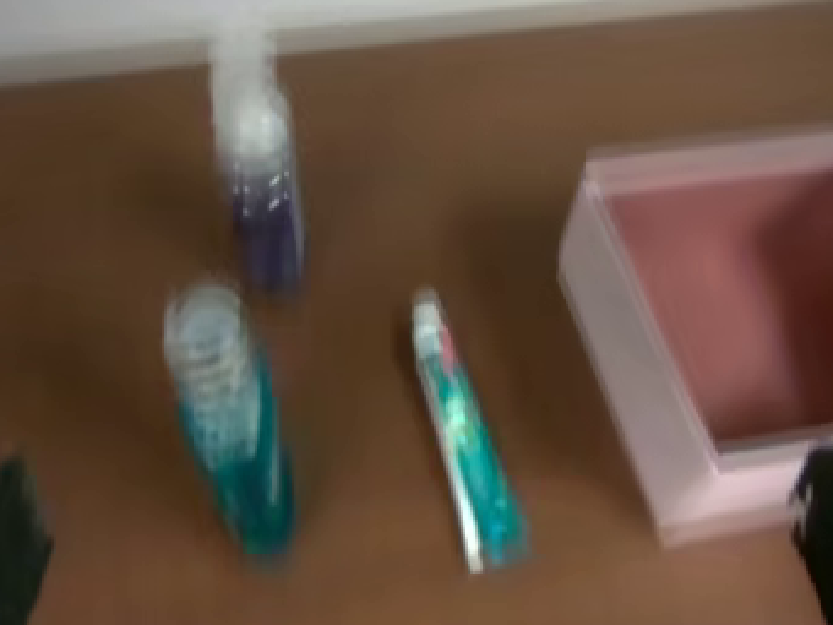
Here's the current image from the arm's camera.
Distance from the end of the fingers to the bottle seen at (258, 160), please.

36.5 centimetres

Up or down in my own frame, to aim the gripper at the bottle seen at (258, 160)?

down

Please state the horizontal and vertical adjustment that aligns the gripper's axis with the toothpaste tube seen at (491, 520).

right 3.2 centimetres and down 26.1 centimetres

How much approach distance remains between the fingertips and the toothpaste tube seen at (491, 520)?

23.6 centimetres

